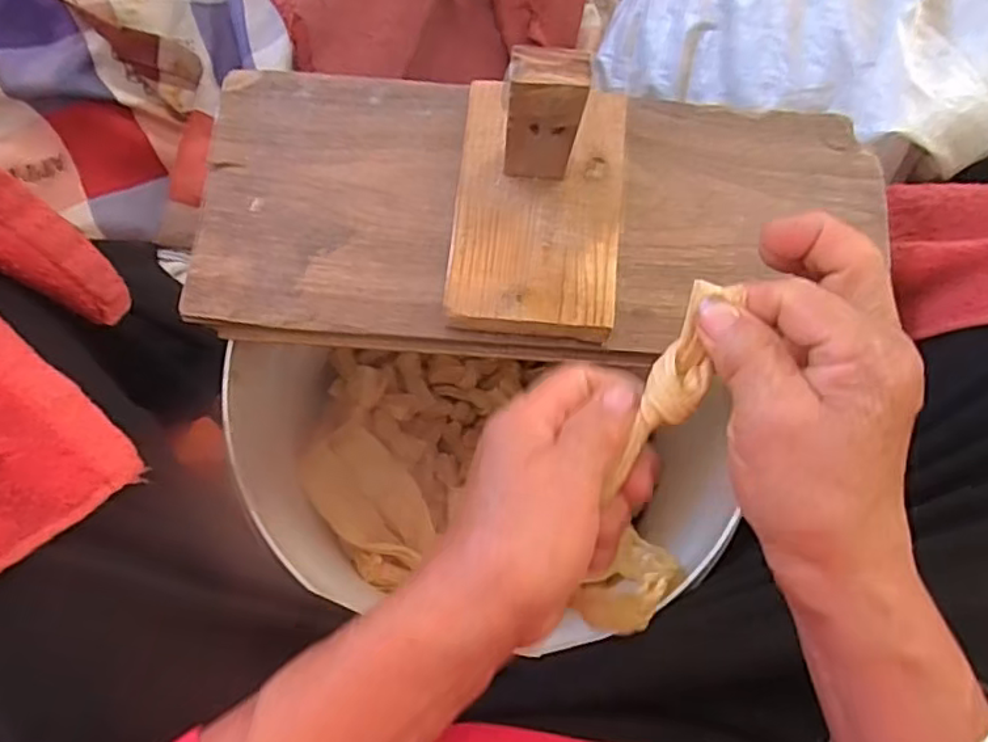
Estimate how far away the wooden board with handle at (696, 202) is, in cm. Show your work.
Endpoints: (205, 202), (885, 246)
Physical size ≈ 33.5 cm
Apparent size = √((885 − 205)² + (246 − 202)²) = 681 px
Focal length ≈ 730 px
Depth = focal length × physical size ÷ apparent size = 730 × 33.5 ÷ 681 = 35.9 cm
